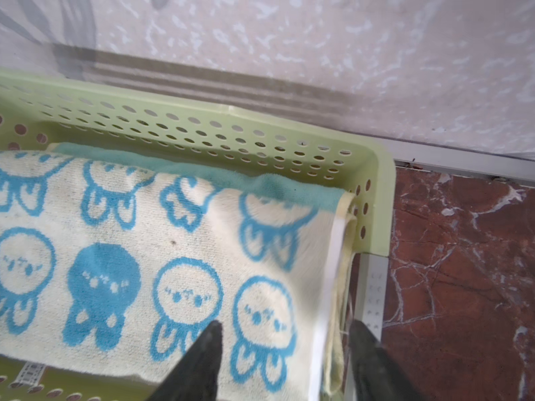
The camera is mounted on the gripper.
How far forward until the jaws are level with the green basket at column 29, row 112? 13.1 centimeters
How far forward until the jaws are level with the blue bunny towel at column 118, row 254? 6.4 centimeters
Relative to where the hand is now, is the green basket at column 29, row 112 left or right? Left
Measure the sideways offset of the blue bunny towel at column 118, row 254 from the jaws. 11.2 centimeters left
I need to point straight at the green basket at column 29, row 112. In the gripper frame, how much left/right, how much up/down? 19.9 centimeters left, then 6.7 centimeters up
